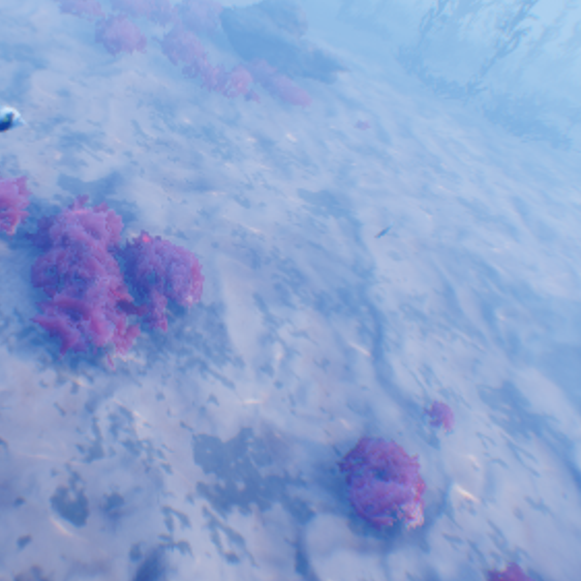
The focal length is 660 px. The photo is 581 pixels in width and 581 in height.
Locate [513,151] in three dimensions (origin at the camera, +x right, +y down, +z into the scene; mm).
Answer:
(7224, -4814, 23360)

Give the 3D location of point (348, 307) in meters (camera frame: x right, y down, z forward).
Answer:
(0.86, 0.19, 11.58)

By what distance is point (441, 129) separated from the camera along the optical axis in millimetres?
22103

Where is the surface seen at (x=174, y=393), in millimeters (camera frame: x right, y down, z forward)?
(-1482, 1228, 8314)

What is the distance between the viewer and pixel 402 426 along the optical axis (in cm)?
988

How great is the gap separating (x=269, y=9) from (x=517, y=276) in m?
11.1

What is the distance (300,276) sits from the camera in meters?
11.7

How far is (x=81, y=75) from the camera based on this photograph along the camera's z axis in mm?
14009

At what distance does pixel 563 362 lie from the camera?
13353 mm

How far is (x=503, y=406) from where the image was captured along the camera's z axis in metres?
11.4

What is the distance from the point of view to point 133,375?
27.0 ft

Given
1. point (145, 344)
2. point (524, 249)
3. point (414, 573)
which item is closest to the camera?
point (414, 573)

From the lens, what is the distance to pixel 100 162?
11.6m

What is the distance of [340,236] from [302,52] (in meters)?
8.71

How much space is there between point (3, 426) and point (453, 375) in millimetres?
7202

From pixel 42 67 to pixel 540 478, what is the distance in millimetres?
11927

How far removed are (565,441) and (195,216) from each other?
6.71m

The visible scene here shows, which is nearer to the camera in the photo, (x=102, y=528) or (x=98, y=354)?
(x=102, y=528)

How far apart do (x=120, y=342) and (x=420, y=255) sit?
7.79 m

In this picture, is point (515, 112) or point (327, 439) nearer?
point (327, 439)

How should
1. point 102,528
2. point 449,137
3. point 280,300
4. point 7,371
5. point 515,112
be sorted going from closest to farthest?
point 102,528 → point 7,371 → point 280,300 → point 449,137 → point 515,112

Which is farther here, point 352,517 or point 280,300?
point 280,300

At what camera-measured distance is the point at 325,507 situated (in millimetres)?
8138
